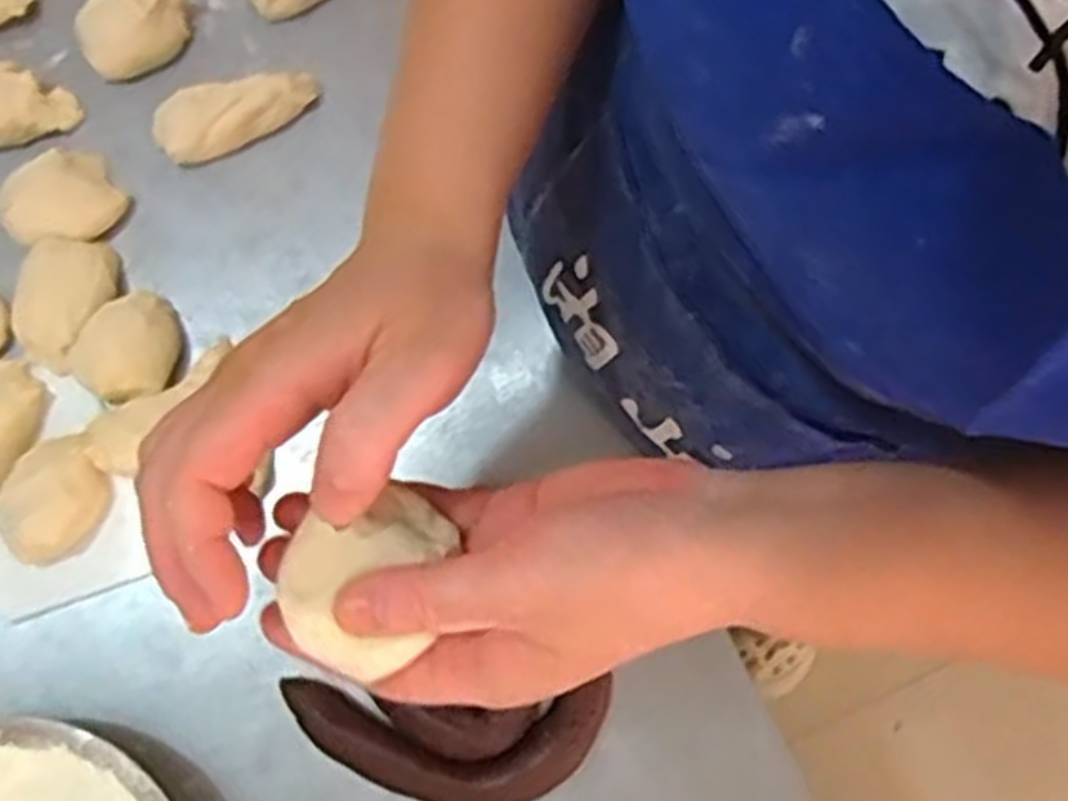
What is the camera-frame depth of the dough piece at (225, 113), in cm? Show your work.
Edges: (154, 140), (318, 85)
Real size across the view ≈ 9.7 cm
Apparent size = √((318 - 154)² + (140 - 85)²) = 173 px
Focal length ≈ 1080 px
Distance from the camera = focal length · real size / apparent size = 1080 · 9.7 / 173 = 60.6 cm
